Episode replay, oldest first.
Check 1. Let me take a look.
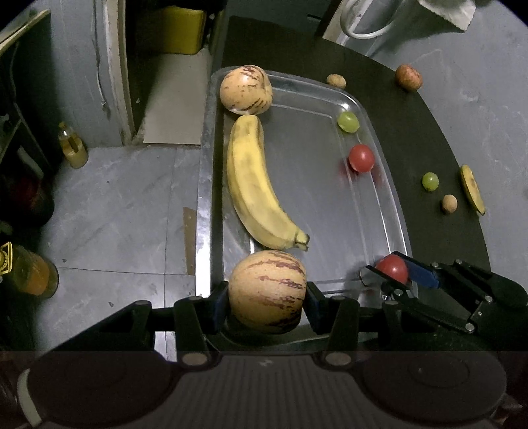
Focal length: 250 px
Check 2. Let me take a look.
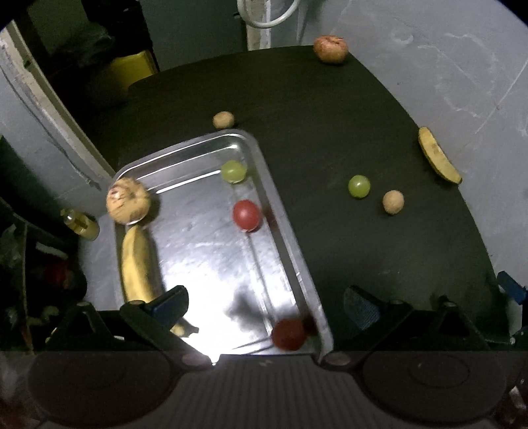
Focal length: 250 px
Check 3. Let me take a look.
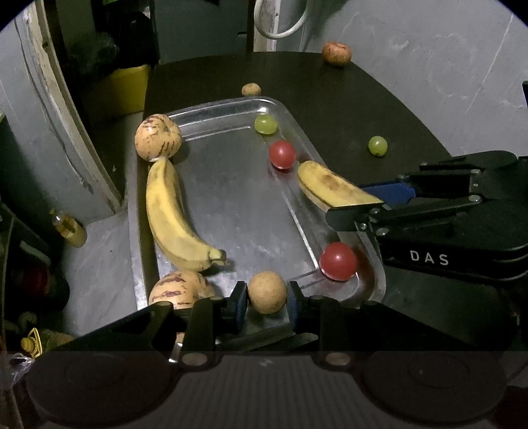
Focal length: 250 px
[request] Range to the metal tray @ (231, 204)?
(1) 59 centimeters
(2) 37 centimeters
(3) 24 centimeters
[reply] 3
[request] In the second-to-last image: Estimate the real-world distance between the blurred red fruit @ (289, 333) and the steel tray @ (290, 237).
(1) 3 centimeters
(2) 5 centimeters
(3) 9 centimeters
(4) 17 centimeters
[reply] 3
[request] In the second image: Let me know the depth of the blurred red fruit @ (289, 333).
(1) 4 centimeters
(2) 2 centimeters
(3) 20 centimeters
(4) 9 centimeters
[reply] 3
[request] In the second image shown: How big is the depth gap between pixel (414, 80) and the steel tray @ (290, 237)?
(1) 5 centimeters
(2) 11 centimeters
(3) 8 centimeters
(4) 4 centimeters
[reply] 1
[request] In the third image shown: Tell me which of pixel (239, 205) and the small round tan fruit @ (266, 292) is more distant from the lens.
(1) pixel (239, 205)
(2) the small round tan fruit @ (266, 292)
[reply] 1
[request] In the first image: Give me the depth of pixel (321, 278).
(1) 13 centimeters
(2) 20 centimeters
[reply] 2
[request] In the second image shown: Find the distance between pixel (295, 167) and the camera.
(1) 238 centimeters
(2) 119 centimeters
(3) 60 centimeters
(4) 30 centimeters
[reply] 4
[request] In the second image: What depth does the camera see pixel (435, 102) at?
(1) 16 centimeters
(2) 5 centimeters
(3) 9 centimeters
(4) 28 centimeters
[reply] 4
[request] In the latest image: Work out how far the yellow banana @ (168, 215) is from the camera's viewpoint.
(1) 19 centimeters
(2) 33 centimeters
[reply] 1
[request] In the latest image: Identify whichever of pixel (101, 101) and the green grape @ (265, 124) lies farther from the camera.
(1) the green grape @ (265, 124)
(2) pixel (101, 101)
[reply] 2
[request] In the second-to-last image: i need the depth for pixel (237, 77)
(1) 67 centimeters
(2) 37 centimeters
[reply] 2
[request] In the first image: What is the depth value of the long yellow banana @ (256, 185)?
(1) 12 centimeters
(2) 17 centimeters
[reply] 2
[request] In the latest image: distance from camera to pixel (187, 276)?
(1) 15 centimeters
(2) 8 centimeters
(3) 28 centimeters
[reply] 1
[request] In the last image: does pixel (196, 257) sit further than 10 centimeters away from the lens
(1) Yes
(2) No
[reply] 1
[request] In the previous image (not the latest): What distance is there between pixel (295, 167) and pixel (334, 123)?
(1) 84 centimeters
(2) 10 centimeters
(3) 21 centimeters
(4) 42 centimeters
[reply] 2
